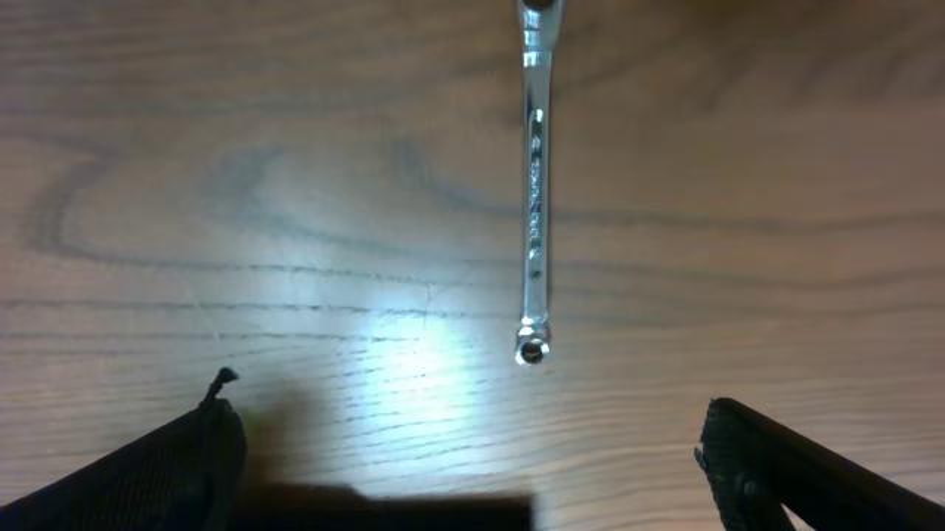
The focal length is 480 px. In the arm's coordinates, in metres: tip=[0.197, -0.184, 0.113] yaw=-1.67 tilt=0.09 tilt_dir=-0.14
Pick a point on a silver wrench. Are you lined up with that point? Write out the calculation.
Silver wrench: at (542, 39)
Spot straight below the gripper: (468, 246)
Gap right in the image ≈ 0.028 m
Gap up in the image ≈ 0.084 m
Image right, in the arm's axes = (cos(yaw), sin(yaw)) = (cos(-1.67), sin(-1.67)) = (-0.099, -0.995)
Image up, in the arm's axes = (-sin(yaw), cos(yaw)) = (0.995, -0.099)
Move = gap right × image right + gap up × image up = 0.028 × (-0.099, -0.995) + 0.084 × (0.995, -0.099) = (0.081, -0.036) m
Target = tip + move = (0.197, -0.184) + (0.081, -0.036) = (0.278, -0.220) m
Distance to move = √(0.081² + (-0.036)²) = 0.089 m
Lined up (within 0.02 m)? 0.089 ≥ 0.02, so no
